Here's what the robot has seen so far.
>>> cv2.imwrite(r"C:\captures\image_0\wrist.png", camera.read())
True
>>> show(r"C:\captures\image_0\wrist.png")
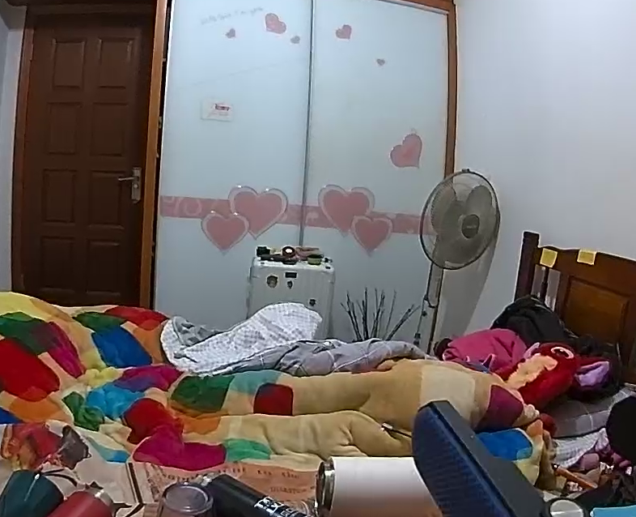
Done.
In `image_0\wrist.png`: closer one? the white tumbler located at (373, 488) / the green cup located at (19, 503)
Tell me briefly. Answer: The green cup is in front.
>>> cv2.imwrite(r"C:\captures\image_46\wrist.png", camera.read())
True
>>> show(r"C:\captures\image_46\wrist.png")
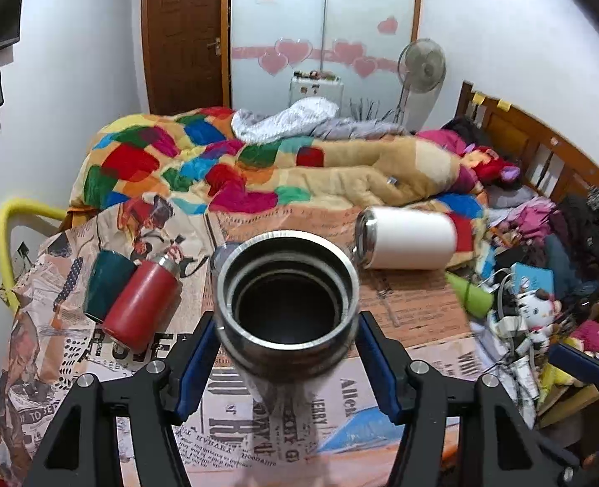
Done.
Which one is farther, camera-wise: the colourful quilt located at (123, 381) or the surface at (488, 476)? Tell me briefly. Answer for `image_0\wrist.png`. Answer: The colourful quilt located at (123, 381) is the farther one.
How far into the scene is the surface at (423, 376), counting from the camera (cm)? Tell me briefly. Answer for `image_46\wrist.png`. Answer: Depth: 7cm.
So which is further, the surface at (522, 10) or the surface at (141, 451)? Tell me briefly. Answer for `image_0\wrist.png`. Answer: My answer is the surface at (522, 10).
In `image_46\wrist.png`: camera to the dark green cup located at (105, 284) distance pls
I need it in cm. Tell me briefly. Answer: Roughly 25cm from the viewpoint.
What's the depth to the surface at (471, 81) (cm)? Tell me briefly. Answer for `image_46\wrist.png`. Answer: It's about 114cm away.
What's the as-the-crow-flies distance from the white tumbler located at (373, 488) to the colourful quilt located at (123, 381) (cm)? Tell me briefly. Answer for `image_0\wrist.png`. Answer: Roughly 70cm in a straight line.
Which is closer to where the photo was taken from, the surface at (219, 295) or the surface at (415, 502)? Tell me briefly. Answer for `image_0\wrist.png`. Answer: Pretty sure it's the surface at (415, 502).
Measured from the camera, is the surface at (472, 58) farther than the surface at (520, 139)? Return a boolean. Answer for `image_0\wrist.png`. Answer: true
